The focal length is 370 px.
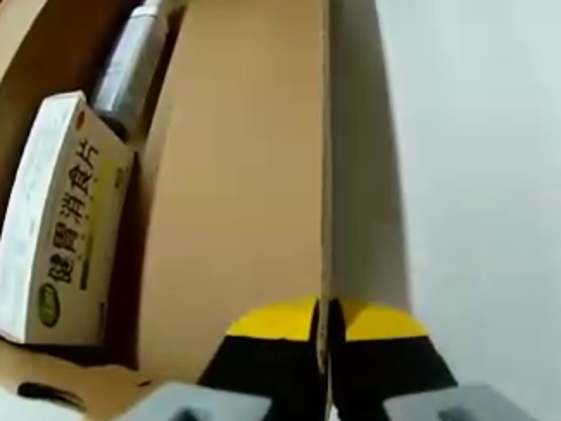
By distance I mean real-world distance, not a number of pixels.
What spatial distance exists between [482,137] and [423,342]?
138 mm

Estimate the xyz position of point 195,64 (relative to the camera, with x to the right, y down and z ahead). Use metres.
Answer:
(-0.057, -0.092, 0.220)

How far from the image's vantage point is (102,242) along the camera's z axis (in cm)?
17.6

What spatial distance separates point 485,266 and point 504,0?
0.194 metres

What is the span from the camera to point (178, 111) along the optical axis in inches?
8.27

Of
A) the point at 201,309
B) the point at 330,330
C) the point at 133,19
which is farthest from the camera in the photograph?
the point at 133,19

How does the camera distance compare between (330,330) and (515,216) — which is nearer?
(330,330)

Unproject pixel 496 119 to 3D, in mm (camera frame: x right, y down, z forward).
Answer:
(120, -47, 173)

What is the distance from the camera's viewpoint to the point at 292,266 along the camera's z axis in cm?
16.9

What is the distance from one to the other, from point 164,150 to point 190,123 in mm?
22

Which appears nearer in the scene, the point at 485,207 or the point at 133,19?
the point at 485,207

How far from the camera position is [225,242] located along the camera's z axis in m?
0.179

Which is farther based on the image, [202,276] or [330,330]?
[202,276]

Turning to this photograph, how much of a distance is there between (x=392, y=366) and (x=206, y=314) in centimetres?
11.4

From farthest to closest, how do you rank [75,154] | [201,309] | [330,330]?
[201,309], [75,154], [330,330]

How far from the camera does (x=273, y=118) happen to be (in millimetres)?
195

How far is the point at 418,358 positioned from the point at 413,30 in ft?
0.668

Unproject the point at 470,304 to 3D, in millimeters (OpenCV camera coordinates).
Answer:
(86, 47, 150)

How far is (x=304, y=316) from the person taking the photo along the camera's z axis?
98mm

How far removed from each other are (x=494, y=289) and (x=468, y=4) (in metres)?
0.192

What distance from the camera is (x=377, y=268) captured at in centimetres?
16.6

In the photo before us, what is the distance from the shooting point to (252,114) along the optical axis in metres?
0.198

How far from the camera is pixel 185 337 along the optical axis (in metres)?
0.169
